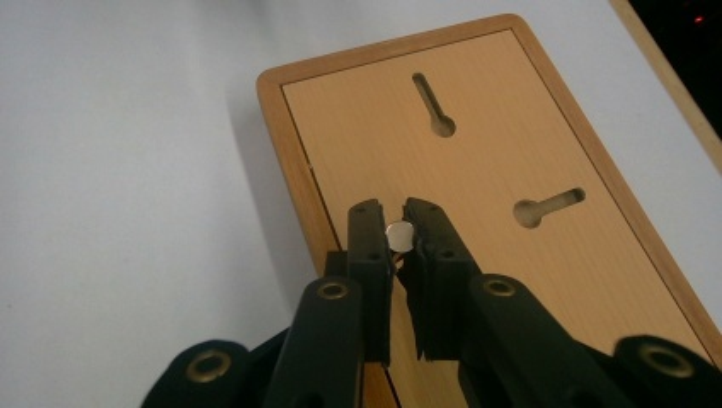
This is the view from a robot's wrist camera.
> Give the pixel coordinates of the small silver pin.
<401, 235>
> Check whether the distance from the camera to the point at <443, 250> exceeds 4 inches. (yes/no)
no
